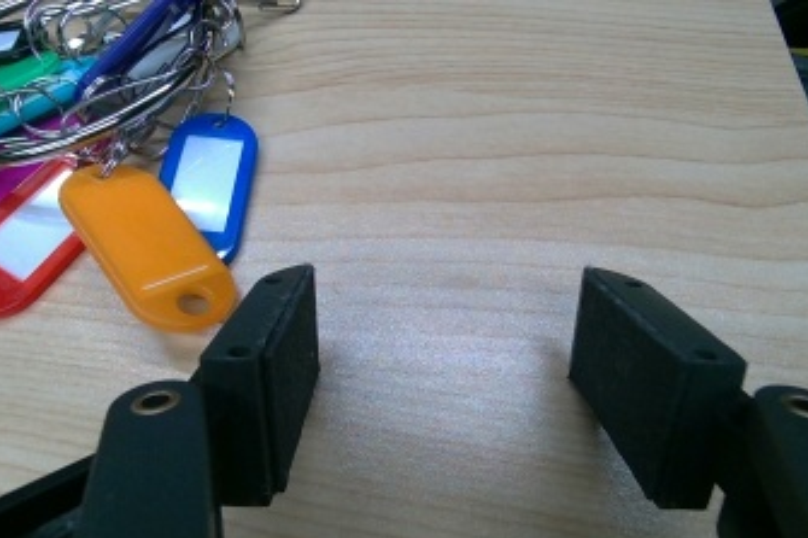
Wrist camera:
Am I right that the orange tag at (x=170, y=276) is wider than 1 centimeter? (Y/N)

Y

